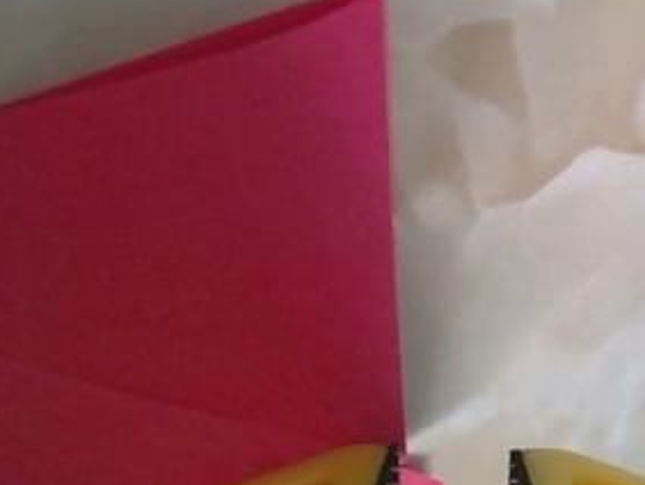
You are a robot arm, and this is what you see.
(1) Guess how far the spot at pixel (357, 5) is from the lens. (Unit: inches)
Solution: 2.7 inches
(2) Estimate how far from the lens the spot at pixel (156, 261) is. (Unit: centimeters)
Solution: 6.6 centimeters
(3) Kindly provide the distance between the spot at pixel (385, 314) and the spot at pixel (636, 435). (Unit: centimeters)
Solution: 7.7 centimeters
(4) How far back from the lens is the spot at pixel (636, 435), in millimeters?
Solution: 142 millimeters
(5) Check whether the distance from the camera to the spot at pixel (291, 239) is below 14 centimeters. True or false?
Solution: True
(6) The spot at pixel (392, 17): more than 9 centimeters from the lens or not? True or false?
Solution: False
